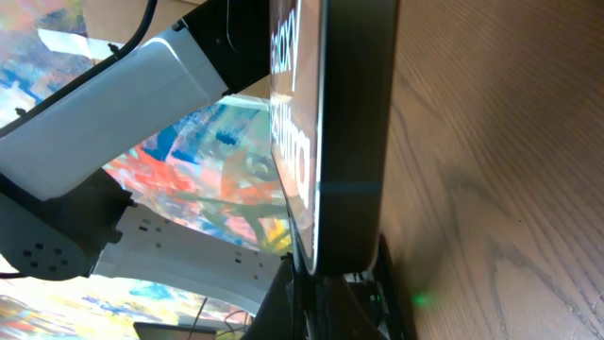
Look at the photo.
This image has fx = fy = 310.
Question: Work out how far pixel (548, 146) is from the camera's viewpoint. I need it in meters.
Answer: 0.237 meters

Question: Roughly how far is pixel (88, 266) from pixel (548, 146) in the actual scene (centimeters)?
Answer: 40.1 centimeters

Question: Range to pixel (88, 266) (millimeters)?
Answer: 273 millimeters

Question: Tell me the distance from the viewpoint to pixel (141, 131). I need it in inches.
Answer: 9.3 inches

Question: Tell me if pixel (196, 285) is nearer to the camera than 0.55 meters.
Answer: yes

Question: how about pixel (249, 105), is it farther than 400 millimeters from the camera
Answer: yes

